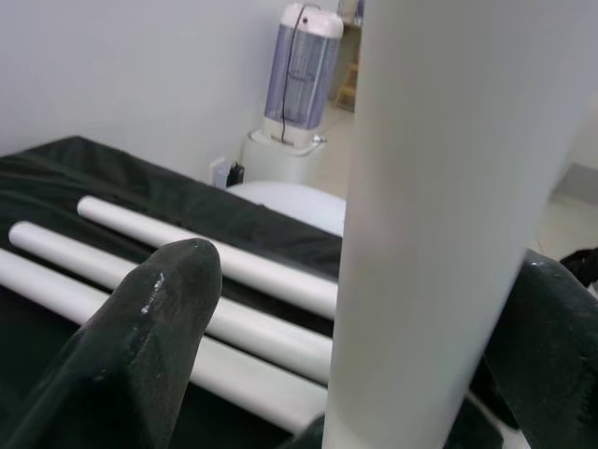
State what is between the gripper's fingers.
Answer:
A smooth white cylindrical piece.
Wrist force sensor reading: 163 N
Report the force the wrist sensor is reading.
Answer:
The wrist force sensor is reading 163 N.
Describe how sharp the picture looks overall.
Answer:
The picture is somewhat soft and grainy, with the closest object blurred.
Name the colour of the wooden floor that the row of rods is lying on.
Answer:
They're on black cloth, not a wooden floor.
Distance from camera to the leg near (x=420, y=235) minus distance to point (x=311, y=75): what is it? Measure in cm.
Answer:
-94.5
